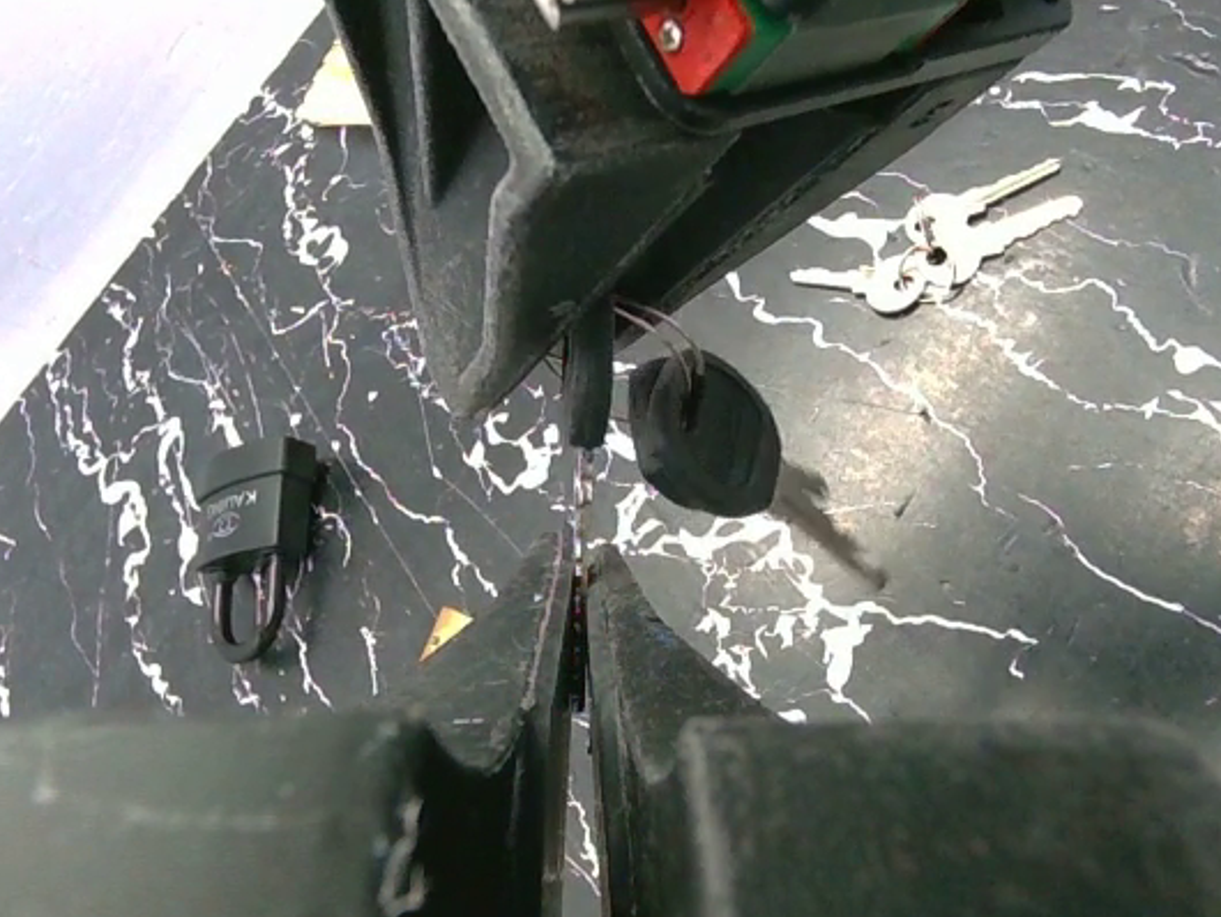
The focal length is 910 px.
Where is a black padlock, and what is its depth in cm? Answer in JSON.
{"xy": [256, 487], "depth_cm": 36.6}
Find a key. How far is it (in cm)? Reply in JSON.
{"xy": [938, 210], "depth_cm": 27.1}
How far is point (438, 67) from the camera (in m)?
0.10
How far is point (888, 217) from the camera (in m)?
0.28
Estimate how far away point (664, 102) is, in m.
0.07
